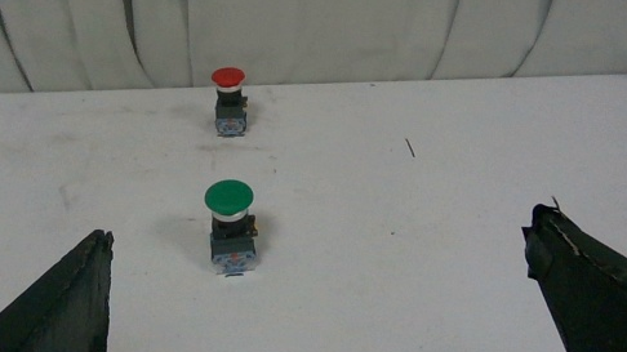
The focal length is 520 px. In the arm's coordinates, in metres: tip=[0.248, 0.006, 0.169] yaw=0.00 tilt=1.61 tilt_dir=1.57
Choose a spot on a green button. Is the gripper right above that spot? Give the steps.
Green button: pixel (227, 197)
Spot straight below the gripper: below the picture
Error right in the picture ≈ -0.037 m
Error up in the picture ≈ 0.241 m
Picture right, in the arm's axes = (cos(yaw), sin(yaw)) = (cos(0.00), sin(0.00)) = (1.000, 0.000)
Picture up, in the arm's axes = (-sin(yaw), cos(yaw)) = (0.000, 1.000)
Move = error right · picture right + error up · picture up = -0.037 · (1.000, 0.000) + 0.241 · (0.000, 1.000) = (-0.037, 0.241) m
Target = tip + move = (0.248, 0.006) + (-0.037, 0.241) = (0.211, 0.247) m
Length of the move = √((-0.037)² + 0.241²) = 0.244 m
Lined up (within 0.02 m)? 0.244 ≥ 0.02, so no
